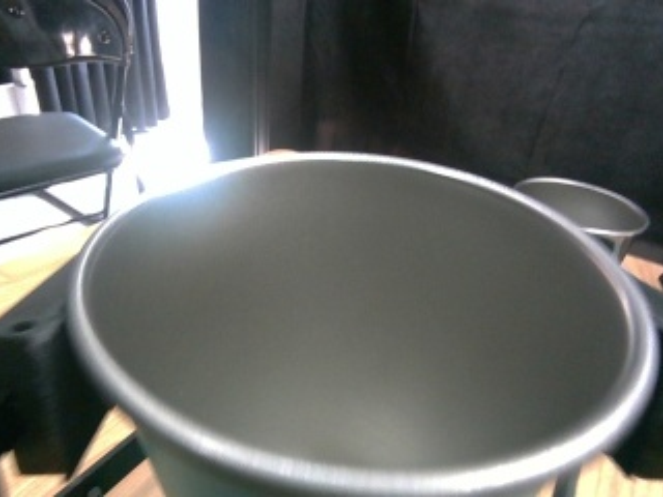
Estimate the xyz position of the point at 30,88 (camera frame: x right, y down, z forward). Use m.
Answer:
(-1.070, -0.572, 1.497)

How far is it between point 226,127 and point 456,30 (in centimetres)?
70.4

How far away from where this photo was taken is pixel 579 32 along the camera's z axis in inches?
40.48

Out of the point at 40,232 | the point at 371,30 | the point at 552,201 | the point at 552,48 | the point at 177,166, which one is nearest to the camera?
the point at 552,201

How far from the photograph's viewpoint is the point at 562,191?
0.33m

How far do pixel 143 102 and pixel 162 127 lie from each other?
17.0cm

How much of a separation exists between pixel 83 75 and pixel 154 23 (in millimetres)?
405

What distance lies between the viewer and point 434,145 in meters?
1.28

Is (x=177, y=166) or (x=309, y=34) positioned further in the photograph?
(x=177, y=166)

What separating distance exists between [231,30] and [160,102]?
1122 millimetres

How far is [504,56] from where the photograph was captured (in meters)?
1.11

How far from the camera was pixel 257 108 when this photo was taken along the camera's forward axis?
4.496 ft

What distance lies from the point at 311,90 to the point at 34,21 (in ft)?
2.82

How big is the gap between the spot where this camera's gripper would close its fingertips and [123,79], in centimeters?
102.2

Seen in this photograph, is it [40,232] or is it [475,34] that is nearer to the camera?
[475,34]

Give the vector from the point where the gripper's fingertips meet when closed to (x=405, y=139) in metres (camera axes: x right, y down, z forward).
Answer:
(0.210, -0.322, 1.209)

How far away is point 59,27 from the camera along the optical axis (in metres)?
0.76

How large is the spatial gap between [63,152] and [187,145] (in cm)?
130.3

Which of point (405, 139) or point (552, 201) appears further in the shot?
point (405, 139)

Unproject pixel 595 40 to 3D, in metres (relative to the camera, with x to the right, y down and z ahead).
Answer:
(0.566, -0.449, 1.019)

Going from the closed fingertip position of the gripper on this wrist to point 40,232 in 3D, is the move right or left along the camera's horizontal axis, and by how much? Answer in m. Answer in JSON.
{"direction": "left", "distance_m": 0.940}

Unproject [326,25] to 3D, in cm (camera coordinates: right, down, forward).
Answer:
(-1.7, -66.5, 134.3)

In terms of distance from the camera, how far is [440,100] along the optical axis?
1.22 m

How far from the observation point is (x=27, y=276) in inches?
12.03

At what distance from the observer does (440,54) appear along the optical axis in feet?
3.89

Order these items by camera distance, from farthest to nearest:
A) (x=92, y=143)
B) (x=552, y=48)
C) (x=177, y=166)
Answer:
(x=177, y=166)
(x=552, y=48)
(x=92, y=143)
